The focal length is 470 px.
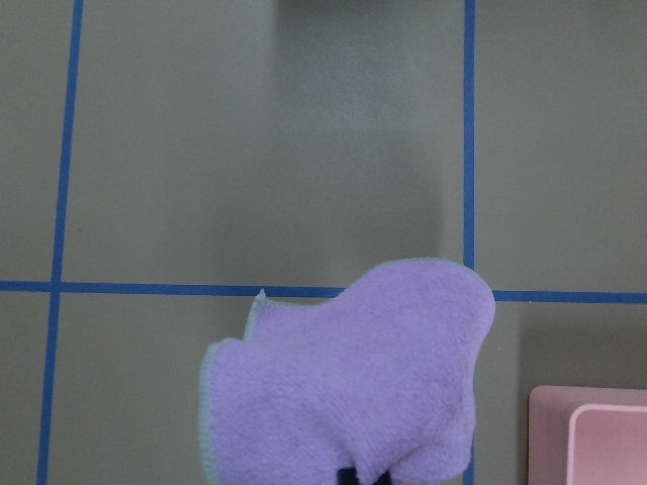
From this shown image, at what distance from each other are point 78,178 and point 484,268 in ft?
1.350

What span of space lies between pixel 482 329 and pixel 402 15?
36.5 centimetres

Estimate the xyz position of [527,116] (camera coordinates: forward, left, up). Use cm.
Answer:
(45.4, -19.7, 12.1)

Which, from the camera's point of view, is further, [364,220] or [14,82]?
[14,82]

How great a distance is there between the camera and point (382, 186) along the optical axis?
456 millimetres

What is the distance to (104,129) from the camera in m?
0.475

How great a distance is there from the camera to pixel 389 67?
465 millimetres

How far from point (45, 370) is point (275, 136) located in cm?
32.2

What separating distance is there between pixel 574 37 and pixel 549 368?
1.053ft

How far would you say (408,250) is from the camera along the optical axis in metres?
0.450

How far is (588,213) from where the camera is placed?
44.4 cm

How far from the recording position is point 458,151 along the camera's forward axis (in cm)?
45.5

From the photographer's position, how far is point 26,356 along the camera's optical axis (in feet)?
1.505

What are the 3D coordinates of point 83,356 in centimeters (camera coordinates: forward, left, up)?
(45.6, 23.6, -11.3)

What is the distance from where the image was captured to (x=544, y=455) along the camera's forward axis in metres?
0.382

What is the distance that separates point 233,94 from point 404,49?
17.8cm

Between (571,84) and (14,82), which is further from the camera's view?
(14,82)

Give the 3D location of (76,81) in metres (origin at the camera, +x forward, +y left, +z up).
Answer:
(0.481, 0.256, 0.165)

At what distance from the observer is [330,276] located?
451 mm

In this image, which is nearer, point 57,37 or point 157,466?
point 157,466

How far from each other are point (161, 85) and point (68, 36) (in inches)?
4.53
